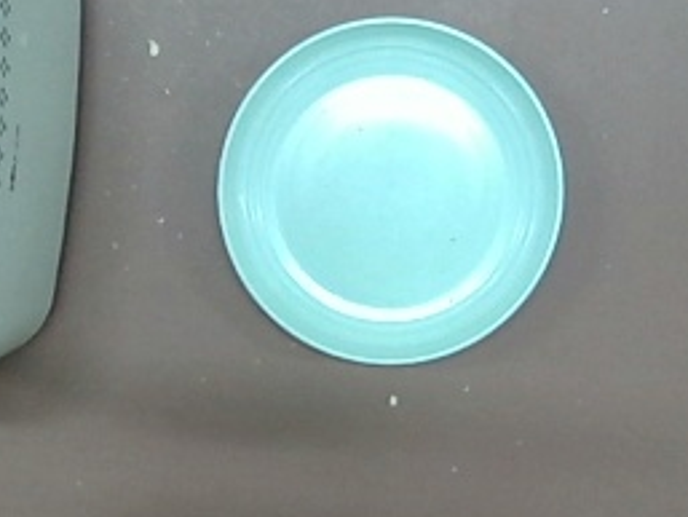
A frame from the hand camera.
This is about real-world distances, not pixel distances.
Operator: Distance, pixel (301, 60) to pixel (459, 480)? Reply in plain English.
Robot: In the real scene, pixel (301, 60) and pixel (459, 480) are separated by 27.3 cm, point to point.
Operator: Tell me how far into the scene pixel (459, 223) sits, measured from the camera. Reply in plain English.
Robot: The estimated depth of pixel (459, 223) from the camera is 61.8 cm.
Operator: Range to pixel (413, 199)? Reply in plain English.
Robot: From the viewpoint of this photo, pixel (413, 199) is 61.8 cm away.
